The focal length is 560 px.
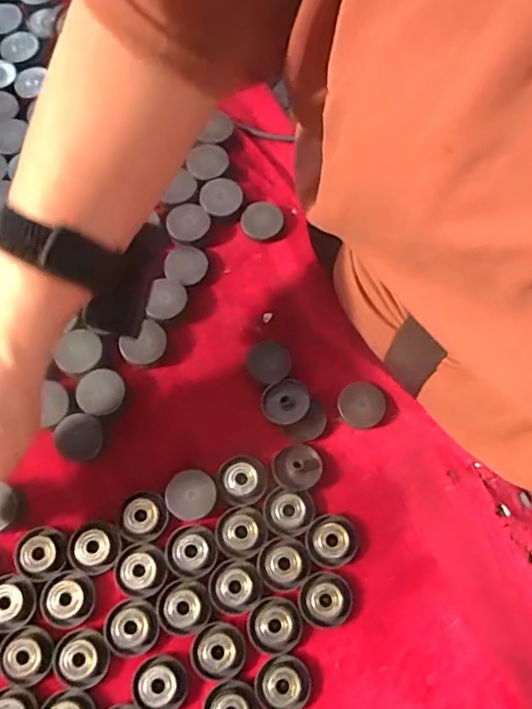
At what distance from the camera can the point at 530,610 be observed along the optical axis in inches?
13.37

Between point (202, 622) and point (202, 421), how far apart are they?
133 millimetres

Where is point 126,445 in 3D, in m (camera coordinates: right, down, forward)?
(-0.096, 0.064, 0.387)

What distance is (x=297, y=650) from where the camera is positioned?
1.091ft

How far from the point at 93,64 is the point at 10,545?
0.932 feet

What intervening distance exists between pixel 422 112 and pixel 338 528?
249 mm

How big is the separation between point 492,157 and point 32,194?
19.9 centimetres

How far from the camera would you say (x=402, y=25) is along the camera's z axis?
0.198 metres

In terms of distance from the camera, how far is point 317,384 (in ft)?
1.300

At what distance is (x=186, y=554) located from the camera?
0.351 meters

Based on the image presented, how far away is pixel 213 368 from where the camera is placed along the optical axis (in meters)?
0.408

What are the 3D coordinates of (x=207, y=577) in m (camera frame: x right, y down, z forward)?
(-0.037, 0.142, 0.348)

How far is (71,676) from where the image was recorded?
0.327 meters

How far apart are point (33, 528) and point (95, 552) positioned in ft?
0.155

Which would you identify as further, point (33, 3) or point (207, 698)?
point (33, 3)

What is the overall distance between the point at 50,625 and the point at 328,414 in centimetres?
22.3

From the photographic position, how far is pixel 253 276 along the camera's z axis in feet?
1.429

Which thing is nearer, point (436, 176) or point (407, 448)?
point (436, 176)

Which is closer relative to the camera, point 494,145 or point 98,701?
point 494,145

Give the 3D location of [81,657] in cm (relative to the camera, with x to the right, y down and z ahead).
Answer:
(-11.2, 18.4, 33.0)

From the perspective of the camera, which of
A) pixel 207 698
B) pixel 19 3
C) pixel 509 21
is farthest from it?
pixel 19 3

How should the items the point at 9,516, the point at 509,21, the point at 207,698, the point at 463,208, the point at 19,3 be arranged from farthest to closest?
the point at 19,3, the point at 9,516, the point at 207,698, the point at 463,208, the point at 509,21

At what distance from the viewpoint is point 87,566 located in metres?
0.351
